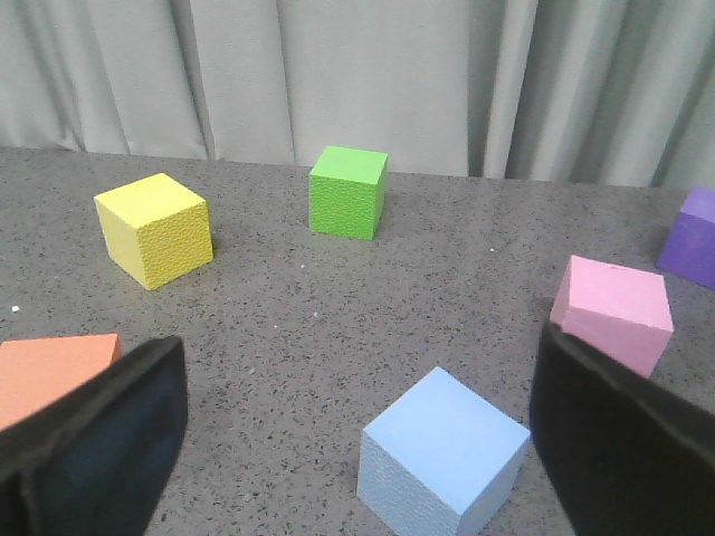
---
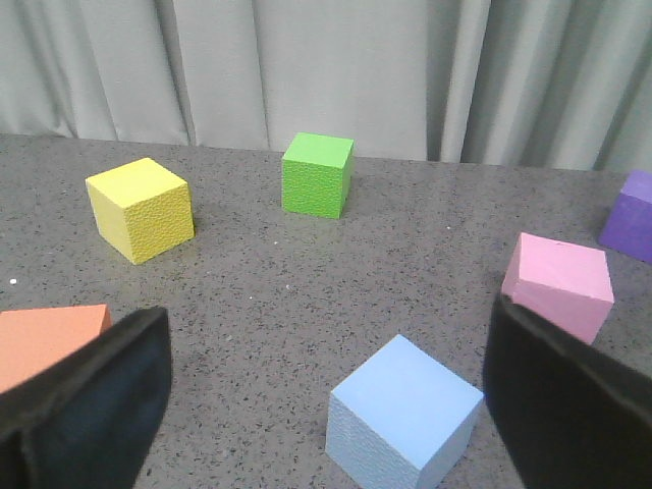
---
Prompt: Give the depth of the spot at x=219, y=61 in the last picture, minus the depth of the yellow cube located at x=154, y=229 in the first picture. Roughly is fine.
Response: 13 centimeters

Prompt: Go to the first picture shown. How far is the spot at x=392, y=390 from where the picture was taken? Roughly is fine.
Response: 37 centimeters

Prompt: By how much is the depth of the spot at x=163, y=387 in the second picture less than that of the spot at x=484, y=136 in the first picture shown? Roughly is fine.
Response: 51 centimeters

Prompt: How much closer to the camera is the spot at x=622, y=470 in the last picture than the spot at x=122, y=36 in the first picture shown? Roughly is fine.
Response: 47 centimeters

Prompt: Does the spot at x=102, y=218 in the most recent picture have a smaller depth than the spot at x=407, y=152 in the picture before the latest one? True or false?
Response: true

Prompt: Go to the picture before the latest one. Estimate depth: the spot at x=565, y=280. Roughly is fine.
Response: 40 centimeters

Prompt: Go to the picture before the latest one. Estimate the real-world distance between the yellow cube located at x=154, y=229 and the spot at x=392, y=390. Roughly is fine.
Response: 21 centimeters

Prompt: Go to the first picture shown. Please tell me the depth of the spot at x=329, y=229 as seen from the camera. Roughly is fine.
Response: 51 centimeters

